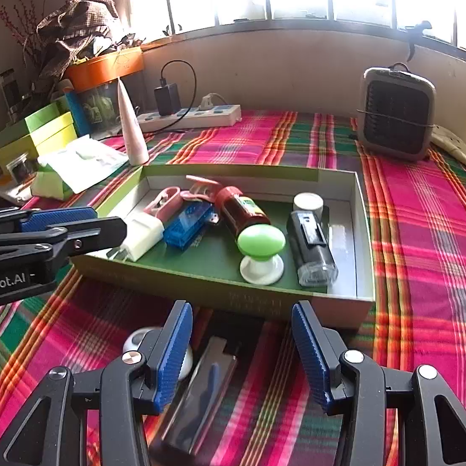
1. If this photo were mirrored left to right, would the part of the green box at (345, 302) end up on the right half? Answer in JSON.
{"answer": "no"}
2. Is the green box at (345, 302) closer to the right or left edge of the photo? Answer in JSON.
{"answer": "right"}
